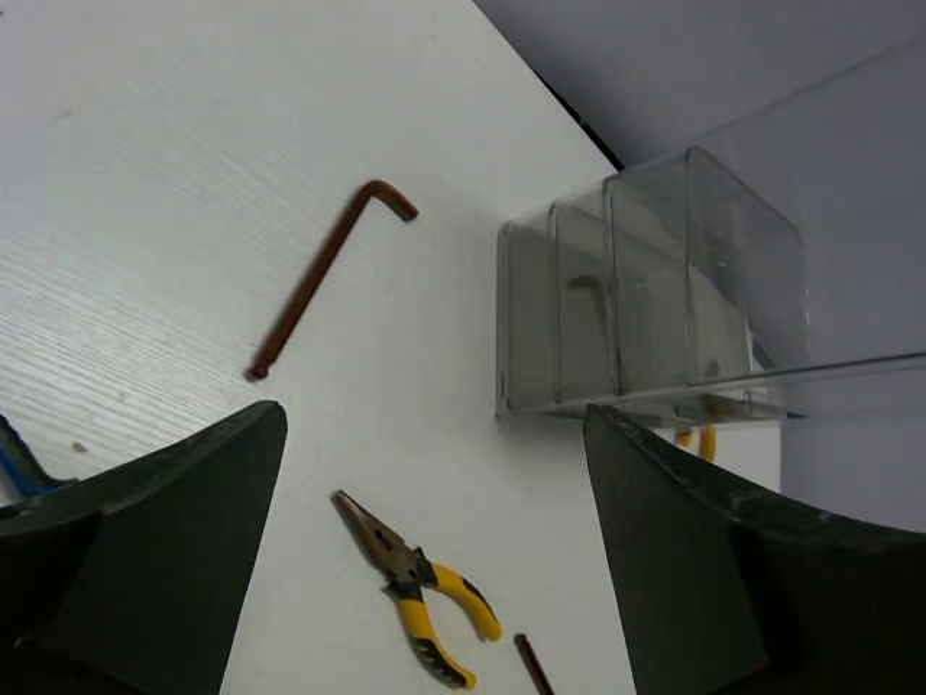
**How far away from the fingertips is the yellow handle seen at x=452, y=585?
1. 272 mm
2. 599 mm**
1

**How far ahead along the tool axis is the black-and-yellow pliers from the TCP?
1. 8 mm
2. 14 mm
3. 24 mm
4. 41 mm**
4

**Align with the black-and-yellow pliers: left or right?
1. left
2. right**
1

